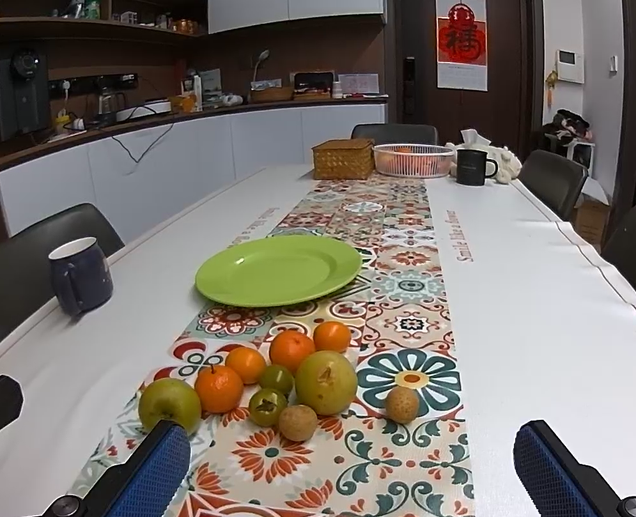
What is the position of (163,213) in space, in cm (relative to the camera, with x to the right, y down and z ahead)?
(-66.9, -20.8, 161.4)

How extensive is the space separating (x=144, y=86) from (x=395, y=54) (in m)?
1.484

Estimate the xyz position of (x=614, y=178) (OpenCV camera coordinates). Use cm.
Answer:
(151.3, -47.0, 159.8)

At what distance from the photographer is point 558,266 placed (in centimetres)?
51.9

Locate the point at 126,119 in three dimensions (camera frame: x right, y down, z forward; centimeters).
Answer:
(-80.5, -59.9, 144.5)

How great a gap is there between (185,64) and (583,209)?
8.567 feet

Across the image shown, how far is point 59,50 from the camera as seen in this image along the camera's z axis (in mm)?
1312

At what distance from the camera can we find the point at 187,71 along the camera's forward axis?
7.744ft

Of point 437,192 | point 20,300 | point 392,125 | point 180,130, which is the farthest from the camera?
point 180,130

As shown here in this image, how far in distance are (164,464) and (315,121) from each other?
2.194 metres

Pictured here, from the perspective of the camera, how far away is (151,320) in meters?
0.447

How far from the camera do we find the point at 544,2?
5.788 ft

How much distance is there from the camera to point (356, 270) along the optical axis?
0.477 m

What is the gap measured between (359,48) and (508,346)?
227.3 cm

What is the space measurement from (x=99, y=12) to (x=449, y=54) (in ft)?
6.608

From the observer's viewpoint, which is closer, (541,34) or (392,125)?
(392,125)

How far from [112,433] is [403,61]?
101.19 inches

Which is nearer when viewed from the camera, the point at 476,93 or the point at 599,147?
the point at 599,147

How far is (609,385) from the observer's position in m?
0.275

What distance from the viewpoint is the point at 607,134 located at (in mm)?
1641

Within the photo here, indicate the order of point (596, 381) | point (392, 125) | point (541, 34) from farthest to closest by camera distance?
point (541, 34) > point (392, 125) > point (596, 381)

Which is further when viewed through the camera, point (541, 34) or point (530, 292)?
point (541, 34)

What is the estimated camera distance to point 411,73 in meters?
2.310
